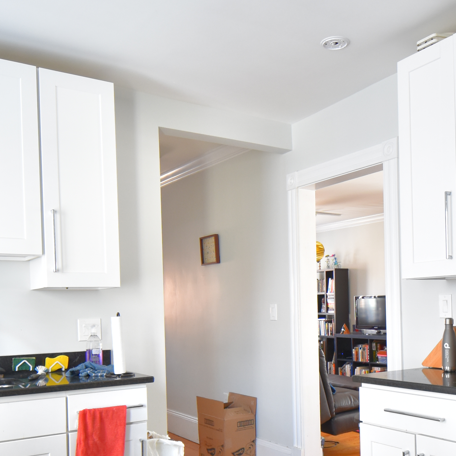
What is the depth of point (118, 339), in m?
2.727
